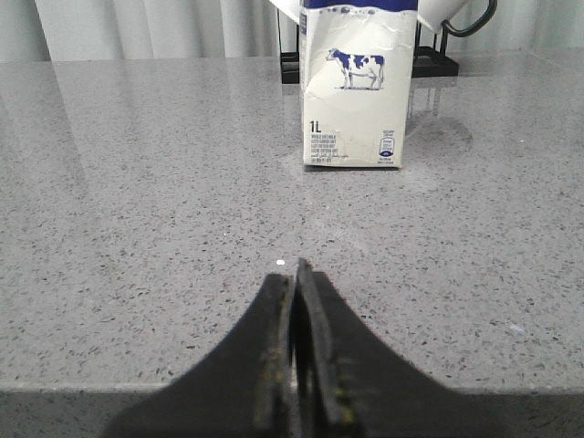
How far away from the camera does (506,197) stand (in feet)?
0.958

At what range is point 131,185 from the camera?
0.328 m

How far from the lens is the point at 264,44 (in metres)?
0.735

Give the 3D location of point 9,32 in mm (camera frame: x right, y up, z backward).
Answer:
(-456, 268, -725)

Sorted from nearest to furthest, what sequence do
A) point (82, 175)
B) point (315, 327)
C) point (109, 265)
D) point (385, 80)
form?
point (315, 327), point (109, 265), point (385, 80), point (82, 175)

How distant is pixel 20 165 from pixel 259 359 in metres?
0.369

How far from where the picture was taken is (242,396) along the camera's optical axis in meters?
0.062

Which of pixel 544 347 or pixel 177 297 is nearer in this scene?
pixel 544 347

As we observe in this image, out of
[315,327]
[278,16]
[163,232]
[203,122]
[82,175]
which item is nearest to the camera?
[315,327]

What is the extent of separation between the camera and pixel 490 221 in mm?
267

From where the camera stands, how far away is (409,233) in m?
0.259

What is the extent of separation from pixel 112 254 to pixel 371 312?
14.6 cm

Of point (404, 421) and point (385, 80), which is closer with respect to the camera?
point (404, 421)

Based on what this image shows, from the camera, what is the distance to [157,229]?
0.273 metres

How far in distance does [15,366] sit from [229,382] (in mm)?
163

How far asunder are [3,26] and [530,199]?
31.46 inches

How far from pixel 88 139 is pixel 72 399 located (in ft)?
0.970

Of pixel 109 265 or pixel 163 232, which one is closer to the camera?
pixel 109 265

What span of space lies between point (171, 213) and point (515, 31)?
0.668 m

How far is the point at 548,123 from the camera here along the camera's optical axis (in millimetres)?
407

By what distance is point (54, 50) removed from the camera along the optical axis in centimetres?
73.9

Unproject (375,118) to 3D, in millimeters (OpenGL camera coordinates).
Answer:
(58, 56, -313)

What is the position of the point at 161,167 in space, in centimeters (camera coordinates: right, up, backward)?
(-10.5, 2.5, -35.6)
